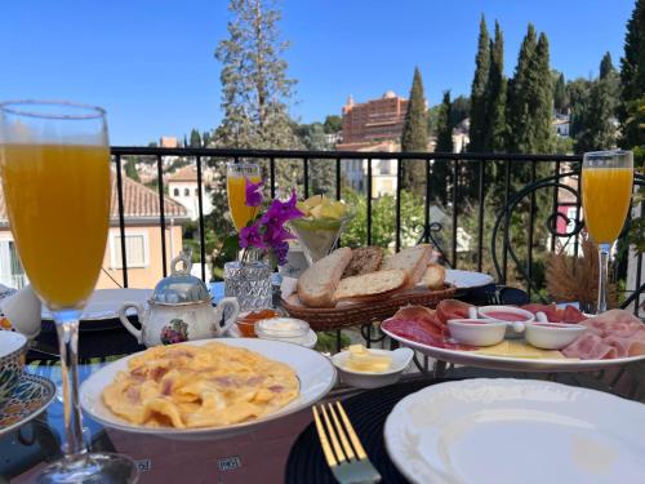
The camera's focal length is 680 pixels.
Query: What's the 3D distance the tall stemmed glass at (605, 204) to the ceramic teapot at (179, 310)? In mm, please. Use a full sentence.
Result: Taking depth into account, the tall stemmed glass at (605, 204) and the ceramic teapot at (179, 310) are 628 millimetres apart.
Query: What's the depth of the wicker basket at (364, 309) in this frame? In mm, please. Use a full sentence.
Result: Relative to the camera, the wicker basket at (364, 309) sits at a depth of 923 millimetres.
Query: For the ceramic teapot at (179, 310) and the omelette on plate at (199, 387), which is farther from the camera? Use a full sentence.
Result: Of the ceramic teapot at (179, 310) and the omelette on plate at (199, 387), the more distant from the viewpoint is the ceramic teapot.
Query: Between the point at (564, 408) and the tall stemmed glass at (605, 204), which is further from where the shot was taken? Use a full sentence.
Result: Looking at the tall stemmed glass at (605, 204) and the point at (564, 408), the one further back is the tall stemmed glass at (605, 204).
